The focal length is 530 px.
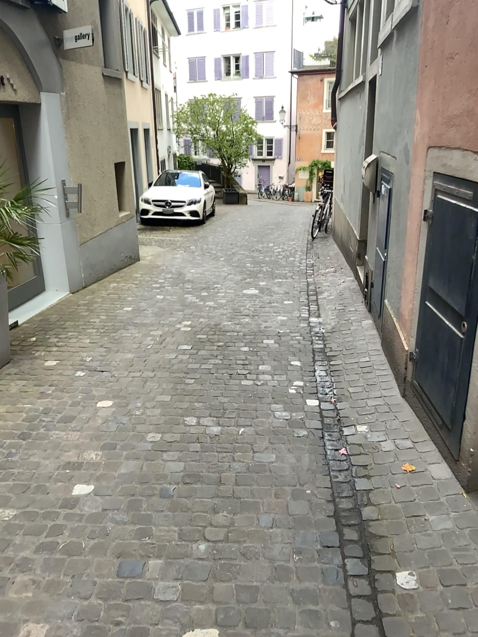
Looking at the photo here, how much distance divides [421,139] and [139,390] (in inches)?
92.0

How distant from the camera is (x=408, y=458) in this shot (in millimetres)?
2721

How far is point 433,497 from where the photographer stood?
2398mm

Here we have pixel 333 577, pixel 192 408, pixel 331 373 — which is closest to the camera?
pixel 333 577

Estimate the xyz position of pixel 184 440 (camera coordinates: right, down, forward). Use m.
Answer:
(-0.30, 0.73, 2.99)

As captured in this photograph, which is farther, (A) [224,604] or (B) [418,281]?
(B) [418,281]

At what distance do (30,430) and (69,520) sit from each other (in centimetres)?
94

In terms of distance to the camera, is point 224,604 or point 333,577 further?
point 333,577

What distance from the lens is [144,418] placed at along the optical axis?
128 inches

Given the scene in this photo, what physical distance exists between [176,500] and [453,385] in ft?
4.60

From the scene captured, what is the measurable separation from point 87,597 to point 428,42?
2864 mm

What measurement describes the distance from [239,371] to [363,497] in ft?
5.39

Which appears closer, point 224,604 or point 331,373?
point 224,604

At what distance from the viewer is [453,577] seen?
1.95 m

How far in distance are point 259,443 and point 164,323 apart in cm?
223

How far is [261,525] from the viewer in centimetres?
229

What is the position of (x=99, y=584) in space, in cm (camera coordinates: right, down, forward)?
(-51, 101, 196)

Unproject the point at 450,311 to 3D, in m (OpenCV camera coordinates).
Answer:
(1.02, 0.00, 2.55)

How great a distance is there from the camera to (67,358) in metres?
4.16

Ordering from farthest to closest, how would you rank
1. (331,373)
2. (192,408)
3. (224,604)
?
1. (331,373)
2. (192,408)
3. (224,604)

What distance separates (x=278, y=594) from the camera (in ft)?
6.29

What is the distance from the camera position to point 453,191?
8.20ft

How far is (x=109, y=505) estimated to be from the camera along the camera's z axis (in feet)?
7.90
